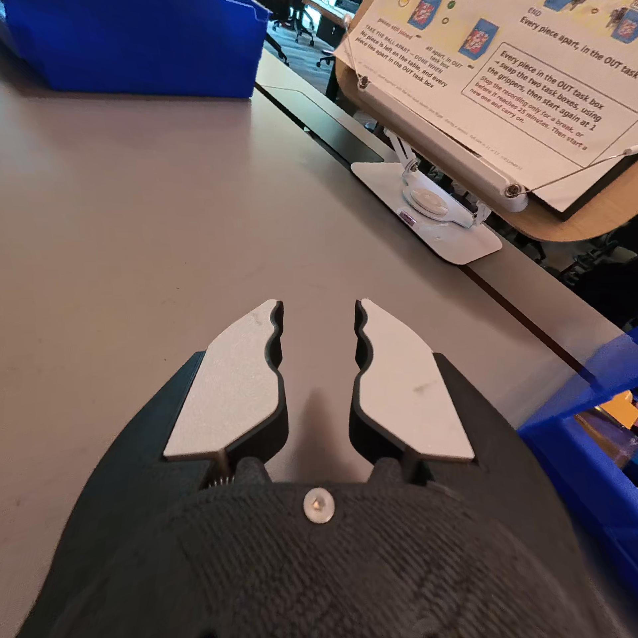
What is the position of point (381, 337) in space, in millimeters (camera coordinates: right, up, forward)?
(23, -7, 100)

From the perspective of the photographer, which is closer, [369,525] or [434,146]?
[369,525]

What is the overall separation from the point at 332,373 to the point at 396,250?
0.617 feet

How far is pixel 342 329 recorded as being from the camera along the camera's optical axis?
0.715ft

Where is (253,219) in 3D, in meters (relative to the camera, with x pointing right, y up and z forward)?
(-0.064, 0.098, 0.263)

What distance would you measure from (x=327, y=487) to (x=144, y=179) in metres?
0.30

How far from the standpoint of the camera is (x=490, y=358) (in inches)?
10.02

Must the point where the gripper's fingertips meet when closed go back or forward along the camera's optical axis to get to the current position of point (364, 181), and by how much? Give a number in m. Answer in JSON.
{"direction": "forward", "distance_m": 0.236}

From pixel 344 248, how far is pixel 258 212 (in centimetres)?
9.6

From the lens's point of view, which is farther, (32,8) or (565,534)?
(32,8)

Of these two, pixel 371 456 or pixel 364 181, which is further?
pixel 364 181

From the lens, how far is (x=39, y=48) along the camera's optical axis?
0.821 feet

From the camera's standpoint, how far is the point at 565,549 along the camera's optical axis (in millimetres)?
48

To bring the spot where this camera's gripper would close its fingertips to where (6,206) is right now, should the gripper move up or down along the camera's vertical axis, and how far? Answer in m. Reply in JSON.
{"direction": "up", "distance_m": 0.070}

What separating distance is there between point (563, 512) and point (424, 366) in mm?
43

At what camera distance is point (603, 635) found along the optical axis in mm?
39

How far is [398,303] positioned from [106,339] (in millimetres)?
228

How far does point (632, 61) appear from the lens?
7.87 inches

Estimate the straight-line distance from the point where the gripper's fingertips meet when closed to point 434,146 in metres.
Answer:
0.22

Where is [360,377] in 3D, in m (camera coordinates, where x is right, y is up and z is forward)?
(0.013, -0.018, 0.083)

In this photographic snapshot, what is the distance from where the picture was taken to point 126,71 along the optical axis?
305 millimetres

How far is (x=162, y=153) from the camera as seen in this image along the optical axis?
0.915ft

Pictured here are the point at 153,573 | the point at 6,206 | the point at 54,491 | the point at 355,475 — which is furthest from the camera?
the point at 6,206

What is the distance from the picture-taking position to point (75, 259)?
18.0 cm

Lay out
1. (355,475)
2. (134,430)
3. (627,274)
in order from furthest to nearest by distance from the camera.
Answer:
1. (627,274)
2. (355,475)
3. (134,430)

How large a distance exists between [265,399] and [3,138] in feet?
1.09

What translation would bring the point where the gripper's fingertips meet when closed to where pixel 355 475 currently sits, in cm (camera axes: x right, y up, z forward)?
(2.1, -10.0, 1.3)
